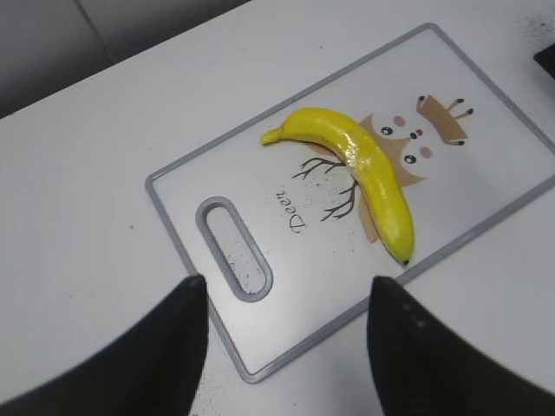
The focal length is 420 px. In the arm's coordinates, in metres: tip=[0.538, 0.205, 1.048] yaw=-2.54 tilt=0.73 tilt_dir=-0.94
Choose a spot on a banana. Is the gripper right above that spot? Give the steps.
Banana: at (364, 169)
Spot straight below the gripper: (290, 345)
Offset right in the picture ≈ 0.069 m
Offset up in the picture ≈ 0.153 m
Picture right, in the arm's axes = (cos(yaw), sin(yaw)) = (cos(-2.54), sin(-2.54)) = (-0.824, -0.566)
Picture up, in the arm's axes = (-sin(yaw), cos(yaw)) = (0.566, -0.824)
Move = offset right × picture right + offset up × picture up = 0.069 × (-0.824, -0.566) + 0.153 × (0.566, -0.824) = (0.030, -0.165) m
Target = tip + move = (0.538, 0.205) + (0.030, -0.165) = (0.568, 0.040) m
Distance to move = √(0.030² + (-0.165)²) = 0.168 m
Lined up (within 0.02 m)? 0.168 ≥ 0.02, so no
